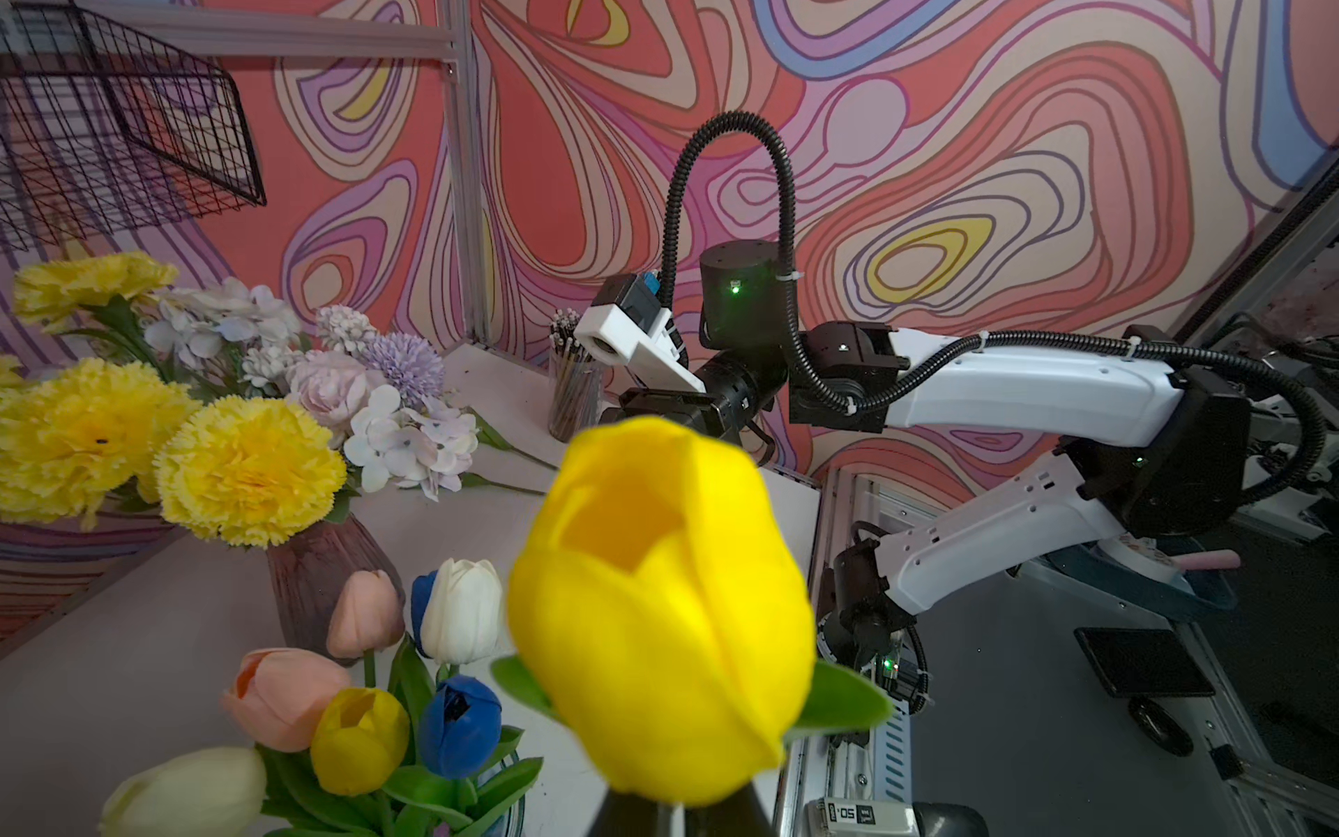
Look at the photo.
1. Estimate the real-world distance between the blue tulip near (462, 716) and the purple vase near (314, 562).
30.2 cm.
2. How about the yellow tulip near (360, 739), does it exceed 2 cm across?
Yes.
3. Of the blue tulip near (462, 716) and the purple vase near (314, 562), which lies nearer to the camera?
The blue tulip.
